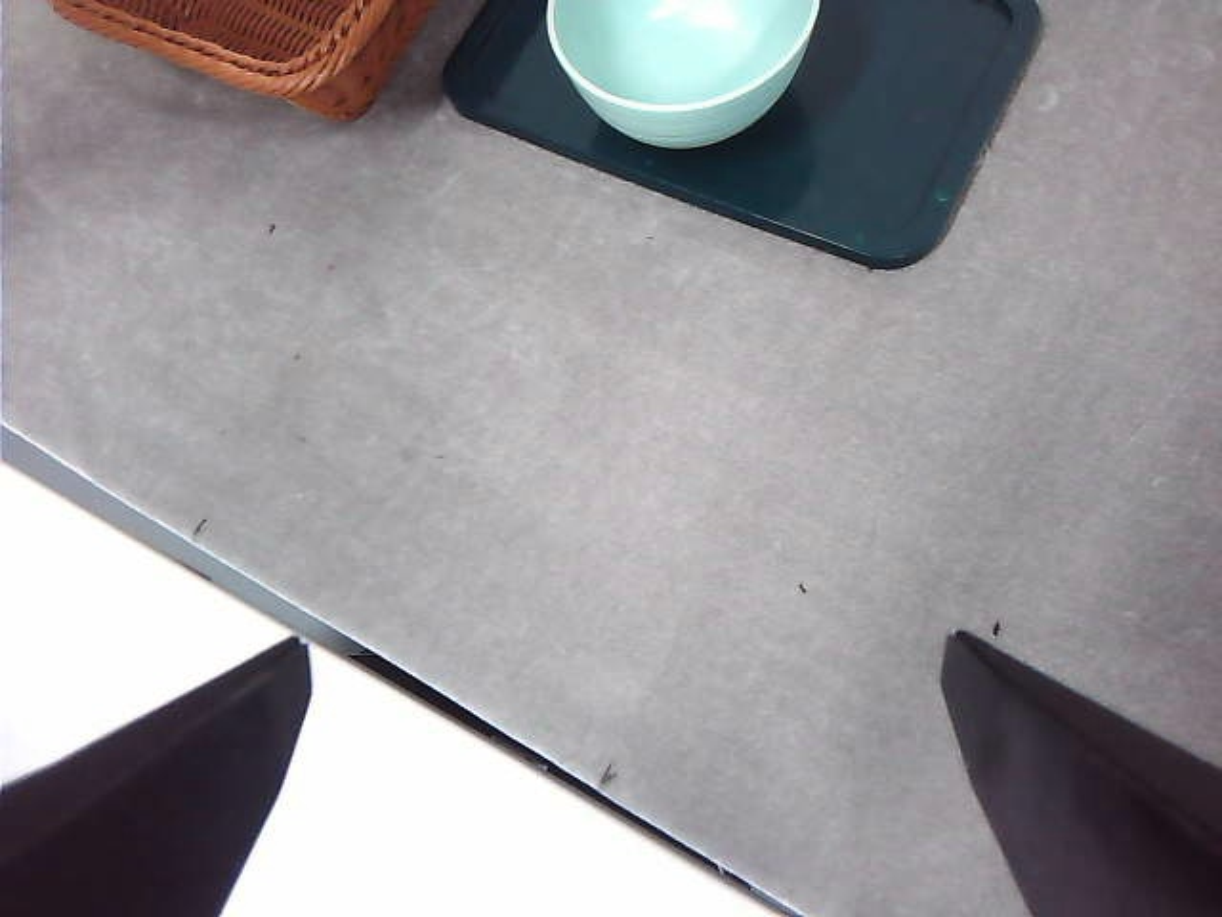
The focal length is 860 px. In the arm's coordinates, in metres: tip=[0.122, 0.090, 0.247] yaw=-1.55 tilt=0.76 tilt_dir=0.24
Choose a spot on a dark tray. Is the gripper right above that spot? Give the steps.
Dark tray: pixel (854, 170)
Where the gripper would land: (745, 743)
Error right in the picture ~ 0.061 m
Error up in the picture ~ 0.254 m
Picture right, in the arm's axes = (cos(yaw), sin(yaw)) = (cos(-1.55), sin(-1.55)) = (0.021, -1.000)
Picture up, in the arm's axes = (-sin(yaw), cos(yaw)) = (1.000, 0.021)
Move = error right * picture right + error up * picture up = 0.061 * (0.021, -1.000) + 0.254 * (1.000, 0.021) = (0.255, -0.056) m
New position = tip + move = (0.122, 0.090) + (0.255, -0.056) = (0.377, 0.034) m
Distance to move = sqrt(0.255**2 + (-0.056)**2) = 0.261 m
Lined up (within 0.02 m)? 0.261 >= 0.02, so no
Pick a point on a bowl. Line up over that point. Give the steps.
Bowl: pixel (680, 75)
Where the gripper would land: (745, 743)
Error right in the picture ~ -0.018 m
Error up in the picture ~ 0.315 m
Picture right, in the arm's axes = (cos(yaw), sin(yaw)) = (cos(-1.55), sin(-1.55)) = (0.021, -1.000)
Picture up, in the arm's axes = (-sin(yaw), cos(yaw)) = (1.000, 0.021)
Move = error right * picture right + error up * picture up = -0.018 * (0.021, -1.000) + 0.315 * (1.000, 0.021) = (0.315, 0.025) m
New position = tip + move = (0.122, 0.090) + (0.315, 0.025) = (0.437, 0.115) m
Distance to move = sqrt(0.315**2 + 0.025**2) = 0.316 m
Already lined up (within 0.02 m)? 0.316 >= 0.02, so no
